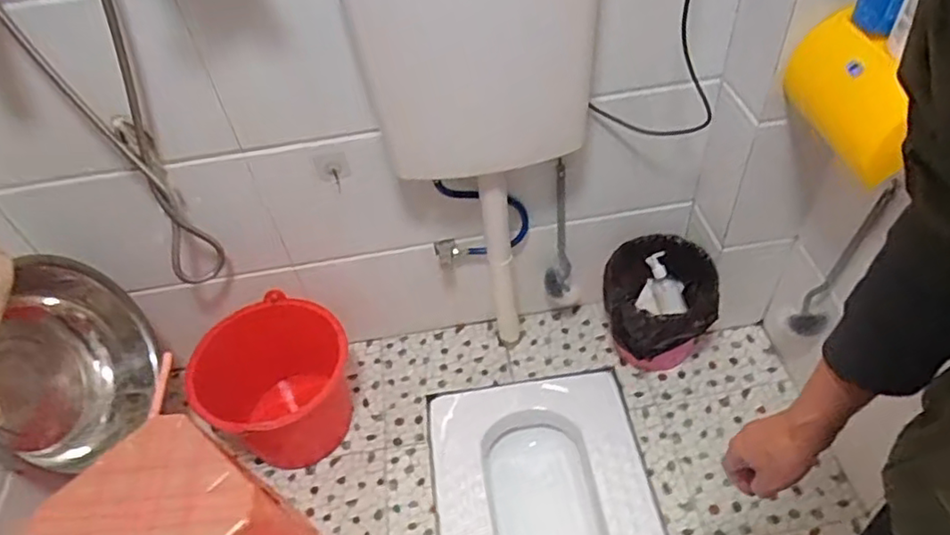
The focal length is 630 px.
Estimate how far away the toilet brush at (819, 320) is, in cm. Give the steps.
Edges: (898, 185), (790, 329)
Actual size across the line of sight: about 31.9 cm
Apparent size = sqrt((898 - 790)^2 + (329 - 185)^2) = 180 px
Distance from the camera = focal length * actual size / apparent size = 630 * 31.9 / 180 = 111.7 cm
